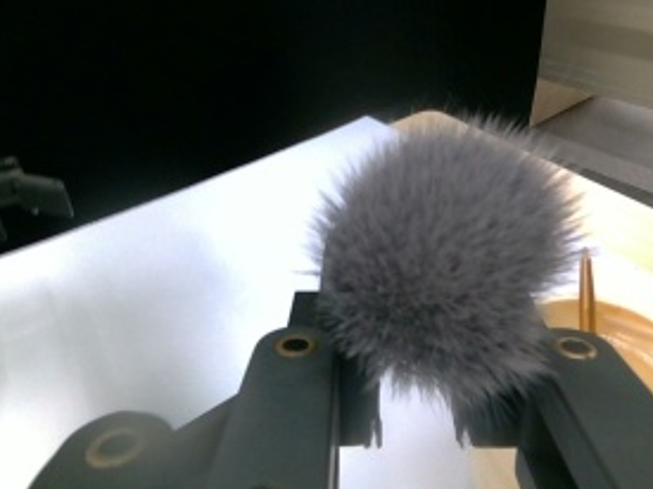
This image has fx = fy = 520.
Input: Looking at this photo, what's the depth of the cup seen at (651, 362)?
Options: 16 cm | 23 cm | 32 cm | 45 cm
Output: 23 cm
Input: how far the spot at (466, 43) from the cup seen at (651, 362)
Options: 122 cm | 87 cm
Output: 122 cm
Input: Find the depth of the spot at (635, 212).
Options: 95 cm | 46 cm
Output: 46 cm
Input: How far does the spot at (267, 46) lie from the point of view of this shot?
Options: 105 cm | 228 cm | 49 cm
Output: 105 cm
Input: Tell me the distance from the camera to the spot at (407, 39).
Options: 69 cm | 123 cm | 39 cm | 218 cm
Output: 123 cm
